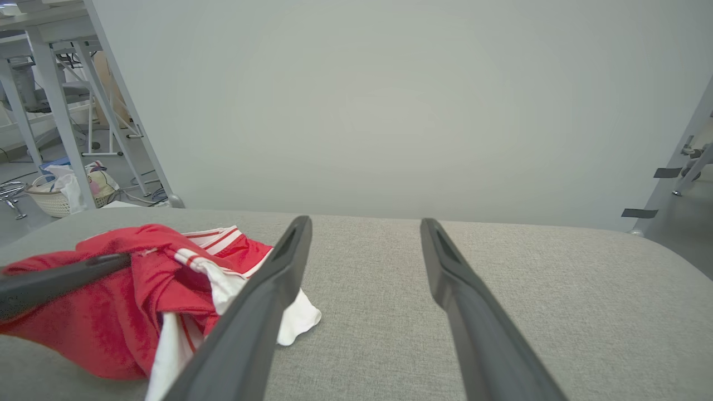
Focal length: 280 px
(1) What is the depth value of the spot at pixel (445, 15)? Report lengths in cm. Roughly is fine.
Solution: 44
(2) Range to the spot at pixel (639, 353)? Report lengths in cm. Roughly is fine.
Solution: 23
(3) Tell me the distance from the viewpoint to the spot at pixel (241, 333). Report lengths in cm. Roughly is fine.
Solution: 6
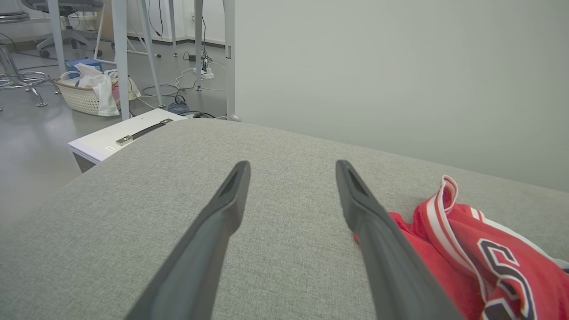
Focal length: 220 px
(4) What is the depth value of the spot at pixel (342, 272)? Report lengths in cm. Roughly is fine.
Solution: 20
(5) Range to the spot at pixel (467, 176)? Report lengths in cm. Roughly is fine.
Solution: 37
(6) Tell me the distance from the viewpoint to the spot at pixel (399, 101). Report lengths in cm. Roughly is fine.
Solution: 56
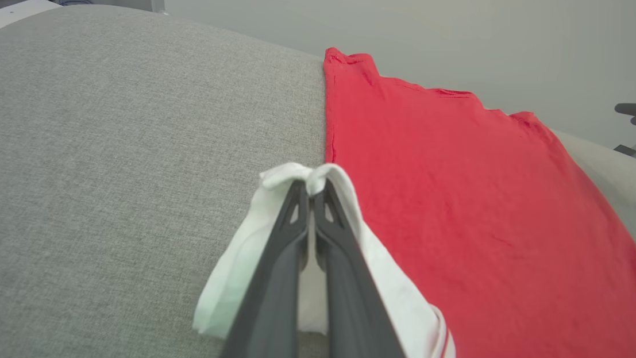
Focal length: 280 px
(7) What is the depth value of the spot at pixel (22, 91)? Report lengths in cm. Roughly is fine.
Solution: 19
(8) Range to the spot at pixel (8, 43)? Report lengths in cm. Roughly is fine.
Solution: 23
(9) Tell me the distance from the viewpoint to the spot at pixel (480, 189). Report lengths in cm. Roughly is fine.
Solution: 26
